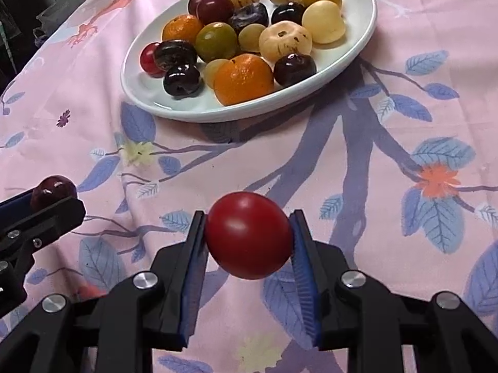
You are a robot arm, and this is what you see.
Prompt: With fake shallow focus locked on the nearest part of the scene, which of the red tomato at (x=247, y=232) or the dark fruit at (x=296, y=67) would look crisper? Format: JSON
Response: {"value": "the red tomato"}

Prompt: Considering only the dark fruit at (x=296, y=67) and the red tomato at (x=247, y=232), is the dark fruit at (x=296, y=67) in the foreground or the background? Format: JSON
Response: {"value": "the background"}

